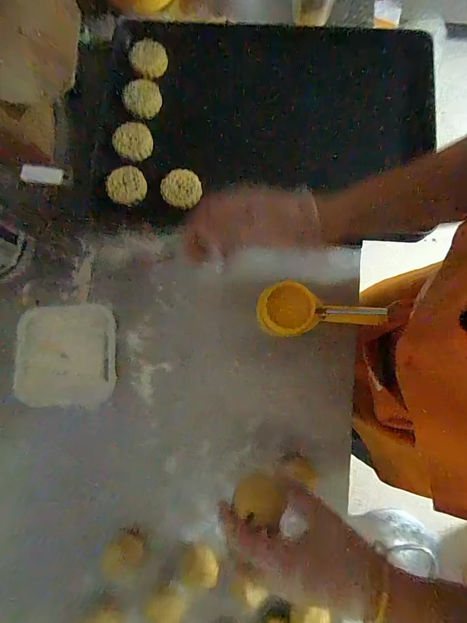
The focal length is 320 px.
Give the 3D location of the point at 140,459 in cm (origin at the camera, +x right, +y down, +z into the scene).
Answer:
(-15.7, 24.9, 55.9)

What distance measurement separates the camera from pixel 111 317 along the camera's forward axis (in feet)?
1.967

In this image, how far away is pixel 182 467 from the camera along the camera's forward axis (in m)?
0.558

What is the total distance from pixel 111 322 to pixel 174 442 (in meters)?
0.240

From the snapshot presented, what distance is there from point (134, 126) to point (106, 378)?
44.8 cm

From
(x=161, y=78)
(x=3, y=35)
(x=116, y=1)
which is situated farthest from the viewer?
(x=116, y=1)

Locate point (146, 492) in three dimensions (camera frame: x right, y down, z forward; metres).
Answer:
(-0.143, 0.299, 0.549)

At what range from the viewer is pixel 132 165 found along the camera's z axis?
23.04 inches

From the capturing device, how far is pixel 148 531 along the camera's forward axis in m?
0.532

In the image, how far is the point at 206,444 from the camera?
1.869ft

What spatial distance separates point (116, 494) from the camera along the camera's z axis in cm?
54.1

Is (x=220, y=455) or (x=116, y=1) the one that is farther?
(x=116, y=1)

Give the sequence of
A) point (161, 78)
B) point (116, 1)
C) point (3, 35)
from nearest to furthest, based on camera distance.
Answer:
point (3, 35) < point (161, 78) < point (116, 1)

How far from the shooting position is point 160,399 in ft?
1.918

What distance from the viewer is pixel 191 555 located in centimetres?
52.5

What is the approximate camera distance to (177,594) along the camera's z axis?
509 mm

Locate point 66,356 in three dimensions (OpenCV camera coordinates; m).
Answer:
(-0.284, 0.076, 0.562)

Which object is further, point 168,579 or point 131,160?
point 131,160

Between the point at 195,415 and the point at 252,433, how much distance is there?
0.348ft

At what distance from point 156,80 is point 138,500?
739 millimetres

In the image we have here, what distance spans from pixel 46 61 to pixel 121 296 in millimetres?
387
